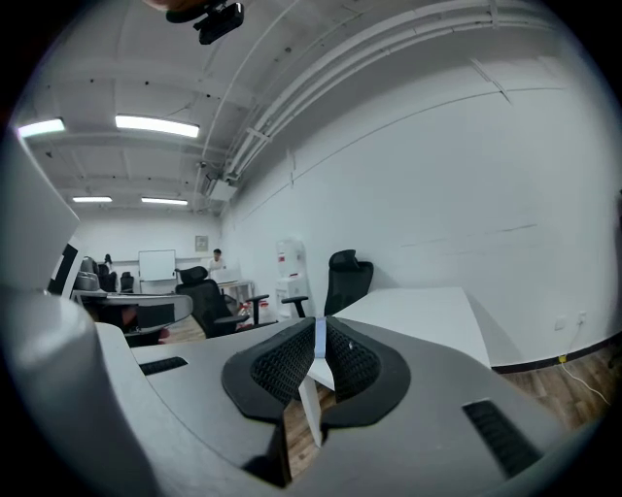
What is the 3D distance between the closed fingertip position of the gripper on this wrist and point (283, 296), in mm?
1616

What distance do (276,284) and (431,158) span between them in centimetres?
193.0

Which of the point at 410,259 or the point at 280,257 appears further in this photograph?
the point at 280,257

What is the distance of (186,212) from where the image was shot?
4006 mm

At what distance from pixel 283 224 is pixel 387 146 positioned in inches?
62.52

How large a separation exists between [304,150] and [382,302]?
6.460 feet

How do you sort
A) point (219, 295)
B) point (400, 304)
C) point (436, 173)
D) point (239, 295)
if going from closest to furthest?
point (400, 304)
point (436, 173)
point (219, 295)
point (239, 295)

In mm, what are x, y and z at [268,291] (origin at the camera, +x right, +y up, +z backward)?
(-855, -772, -2416)

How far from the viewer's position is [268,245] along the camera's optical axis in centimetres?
236.4

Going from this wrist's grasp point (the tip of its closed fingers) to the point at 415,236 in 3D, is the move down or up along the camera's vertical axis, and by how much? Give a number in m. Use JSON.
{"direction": "up", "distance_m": 0.132}

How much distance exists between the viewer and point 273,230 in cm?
225.6

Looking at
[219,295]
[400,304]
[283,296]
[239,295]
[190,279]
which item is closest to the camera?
[400,304]

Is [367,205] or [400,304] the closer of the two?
[400,304]

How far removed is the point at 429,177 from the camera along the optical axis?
862 millimetres

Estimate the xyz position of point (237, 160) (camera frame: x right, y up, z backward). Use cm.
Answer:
(-131.7, 141.8, -202.9)

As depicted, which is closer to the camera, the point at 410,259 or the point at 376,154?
the point at 410,259

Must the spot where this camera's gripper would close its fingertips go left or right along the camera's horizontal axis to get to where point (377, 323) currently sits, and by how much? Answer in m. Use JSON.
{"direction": "right", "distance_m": 0.245}

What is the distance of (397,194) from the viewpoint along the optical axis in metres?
1.032

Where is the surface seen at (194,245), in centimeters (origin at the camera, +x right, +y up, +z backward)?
(-421.5, 7.1, -417.2)

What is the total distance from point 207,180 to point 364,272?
146.85 inches

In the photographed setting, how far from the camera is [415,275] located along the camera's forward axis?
95.3 centimetres

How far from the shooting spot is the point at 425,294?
29.07 inches

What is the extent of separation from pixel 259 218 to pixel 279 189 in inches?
30.62

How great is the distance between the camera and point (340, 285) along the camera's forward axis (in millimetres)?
1260

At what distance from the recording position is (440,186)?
0.813 metres

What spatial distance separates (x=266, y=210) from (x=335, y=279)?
5.807 feet

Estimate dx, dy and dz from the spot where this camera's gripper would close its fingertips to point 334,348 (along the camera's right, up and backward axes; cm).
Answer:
(1.8, -1.5, 2.0)
